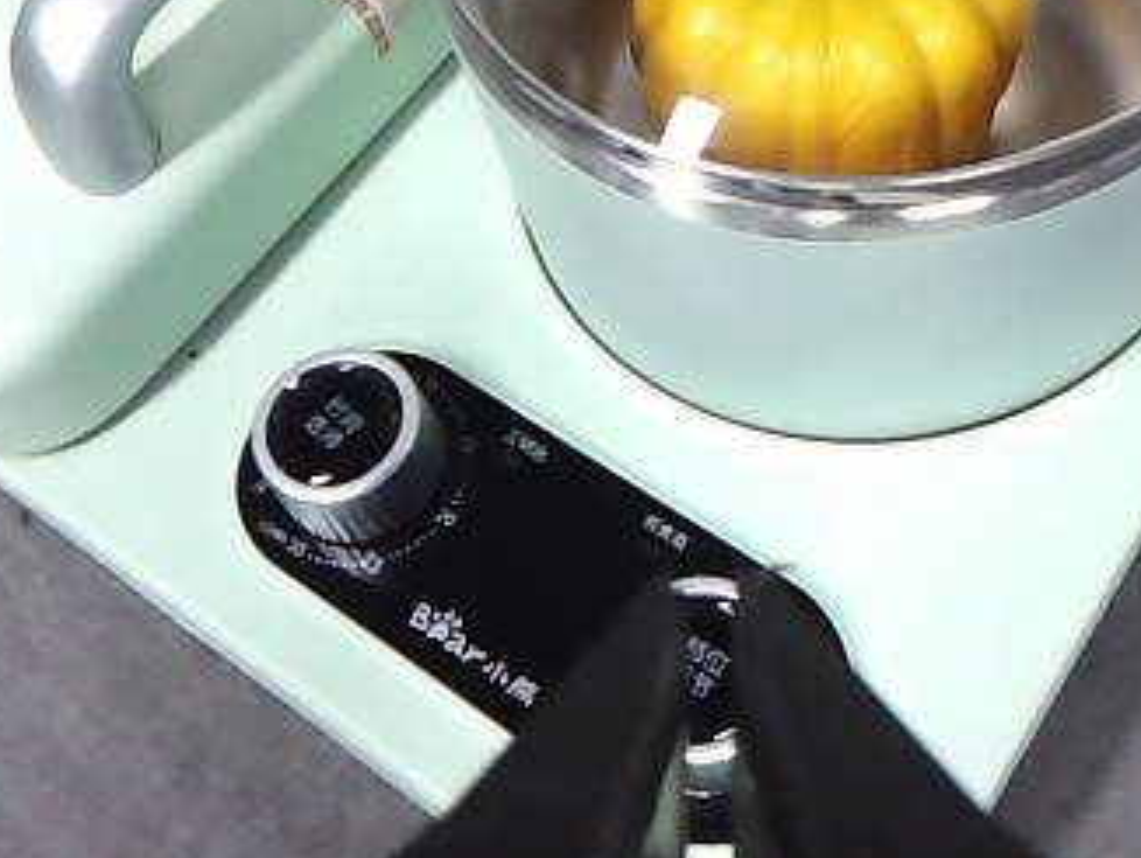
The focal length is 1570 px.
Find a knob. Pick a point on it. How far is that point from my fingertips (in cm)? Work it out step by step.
Where the fingertips would meet: pixel (716, 632), depth ≈ 12.3 cm
Knob: pixel (344, 443), depth ≈ 29.8 cm
Forward = object depth − fingertip depth = 29.8 − 12.3 = 17.5 cm
Right of the fingertips ≈ -6.9 cm
Down from the fingertips ≈ 0.6 cm
Total distance = √(forward² + right² + down²) = √(17.5² + (-6.9)² + 0.6²) = 18.8 cm
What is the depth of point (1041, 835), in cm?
32.3
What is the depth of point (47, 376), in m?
0.31
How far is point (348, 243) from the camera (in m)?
0.34
